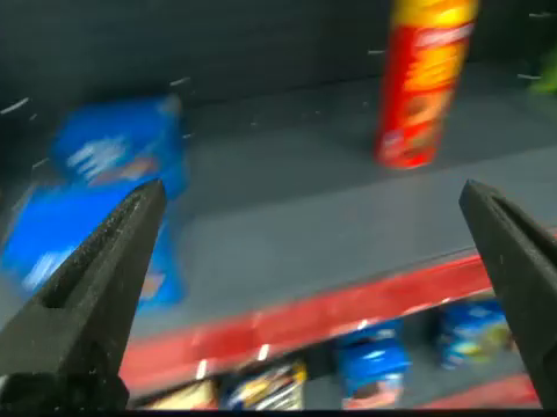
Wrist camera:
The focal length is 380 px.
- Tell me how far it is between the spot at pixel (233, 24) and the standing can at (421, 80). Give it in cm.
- 21.6 cm.
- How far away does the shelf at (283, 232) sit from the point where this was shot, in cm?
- 38.4 cm.
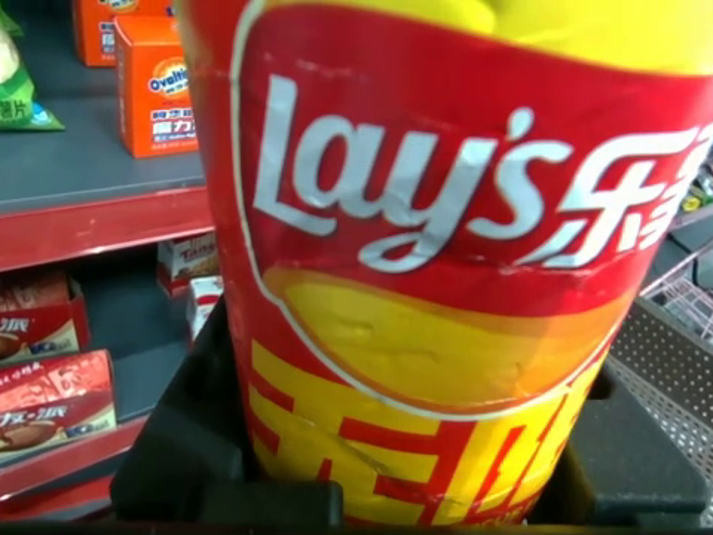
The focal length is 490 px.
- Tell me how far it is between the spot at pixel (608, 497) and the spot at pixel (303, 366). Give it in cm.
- 4.8 cm.
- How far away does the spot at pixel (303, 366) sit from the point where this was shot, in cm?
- 6.3 cm.
